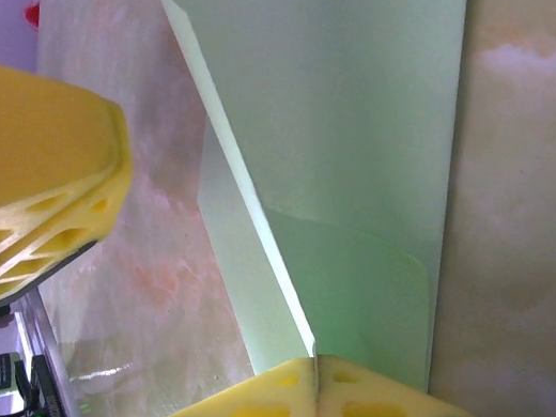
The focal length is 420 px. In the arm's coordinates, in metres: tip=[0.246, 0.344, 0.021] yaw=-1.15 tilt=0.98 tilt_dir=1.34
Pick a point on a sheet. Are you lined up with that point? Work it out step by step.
Sheet: at (348, 117)
Going straight down, the gripper lands at: (345, 368)
Error right in the picture ≈ 0.010 m
Error up in the picture ≈ 0.058 m
Picture right, in the arm's axes = (cos(yaw), sin(yaw)) = (cos(-1.15), sin(-1.15)) = (0.408, -0.913)
Picture up, in the arm's axes = (-sin(yaw), cos(yaw)) = (0.913, 0.408)
Move = error right * picture right + error up * picture up = 0.010 * (0.408, -0.913) + 0.058 * (0.913, 0.408) = (0.057, 0.015) m
Goal = tip + move = (0.246, 0.344) + (0.057, 0.015) = (0.303, 0.359) m
Distance to move = sqrt(0.057^2 + 0.015^2) = 0.059 m
Lined up (within 0.02 m)? 0.059 >= 0.02, so no
